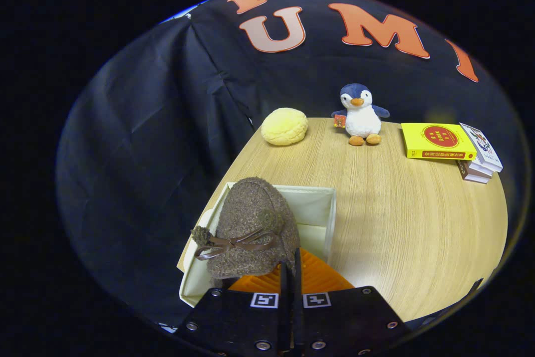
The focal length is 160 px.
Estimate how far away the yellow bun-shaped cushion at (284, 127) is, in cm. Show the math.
Real size ≈ 16.4 cm
Edges: (260, 127), (308, 127)
Size in the image = 308 − 260 = 48 px
Distance from the camera = focal length × real size / size in the image = 160 × 16.4 / 48 = 54.7 cm
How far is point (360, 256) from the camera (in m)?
0.290
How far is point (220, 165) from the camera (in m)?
0.980
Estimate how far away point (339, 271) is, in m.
0.280
